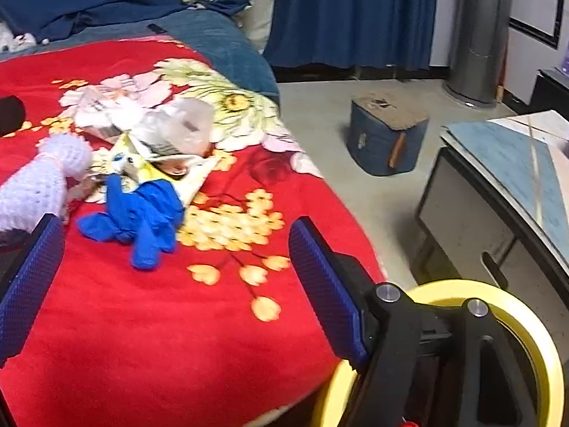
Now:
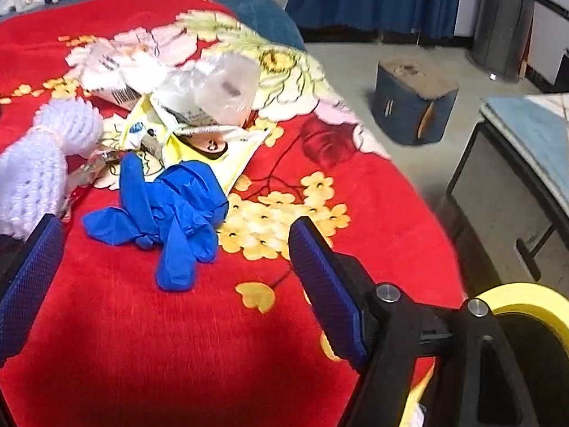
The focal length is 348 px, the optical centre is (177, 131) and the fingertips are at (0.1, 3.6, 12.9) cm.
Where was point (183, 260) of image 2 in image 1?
[150, 246]
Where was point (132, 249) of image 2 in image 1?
[114, 243]
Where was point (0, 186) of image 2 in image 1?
[17, 194]
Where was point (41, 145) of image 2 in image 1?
[46, 166]
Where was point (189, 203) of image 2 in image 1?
[155, 208]
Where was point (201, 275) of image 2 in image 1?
[164, 260]
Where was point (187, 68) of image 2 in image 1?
[158, 109]
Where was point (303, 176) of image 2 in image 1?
[248, 192]
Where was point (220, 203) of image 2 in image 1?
[179, 209]
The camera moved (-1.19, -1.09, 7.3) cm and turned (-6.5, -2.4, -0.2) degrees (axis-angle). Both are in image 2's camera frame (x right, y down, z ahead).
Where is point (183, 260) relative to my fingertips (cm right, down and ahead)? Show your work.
Same point in image 1: (150, 246)
Lens distortion: small
Corrected for the turn = (150, 246) rotated by (6.5, 2.4, 0.2) degrees = (165, 203)
Disparity in y = 203 - 260 = -57 px
Pixels from centre = 203 - 131 = 72 px
Depth = (focal length * move down - pixels from centre * move ahead) / disparity = (348 * (-1.09) - 72 * 7.3) / (-57) = (-379.32 - 525.6) / (-57) = -904.92 / (-57) = 15.9 cm
Right of the camera: about 0.3 cm
Down from the camera: about 6.2 cm
Offset = (right, down, depth) - fingertips = (0.3, 6.2, 15.9) - (0.1, 3.6, 12.9) = (0.2, 2.6, 3.0) cm
If I closed now, would that point be between the fingertips? no
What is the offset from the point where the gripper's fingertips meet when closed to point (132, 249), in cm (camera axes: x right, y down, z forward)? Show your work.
Same point in image 1: (114, 243)
Lens distortion: small
Corrected for the turn = (114, 243) rotated by (6.5, 2.4, 0.2) degrees = (130, 200)
Disparity in y = 200 - 249 = -49 px
Pixels from centre = 200 - 131 = 69 px
Depth = (focal length * move down - pixels from centre * move ahead) / disparity = (348 * (-1.09) - 69 * 7.3) / (-49) = (-379.32 - 503.7) / (-49) = -883.02 / (-49) = 18.0 cm
Right of the camera: about -2.4 cm
Down from the camera: about 6.4 cm
Offset = (right, down, depth) - fingertips = (-2.4, 6.4, 18.0) - (0.1, 3.6, 12.9) = (-2.5, 2.8, 5.1) cm
If I closed now, would that point be between the fingertips? no
